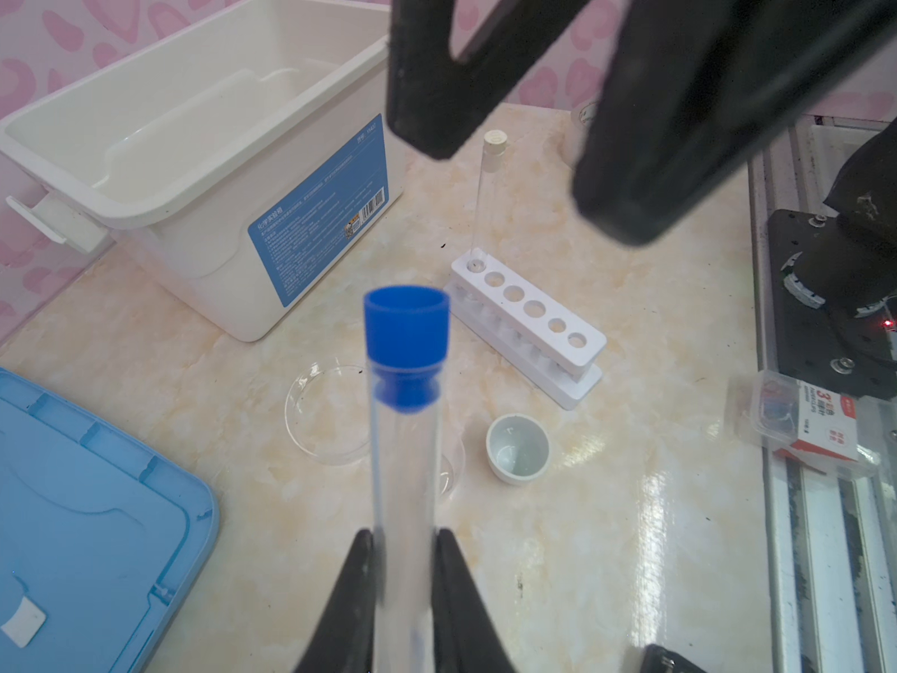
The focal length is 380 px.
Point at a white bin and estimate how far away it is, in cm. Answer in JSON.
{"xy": [234, 199], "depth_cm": 27.4}
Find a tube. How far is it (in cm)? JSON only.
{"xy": [402, 342], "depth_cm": 6.2}
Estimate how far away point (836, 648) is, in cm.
22.0
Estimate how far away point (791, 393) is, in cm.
27.5
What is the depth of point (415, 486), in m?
0.075
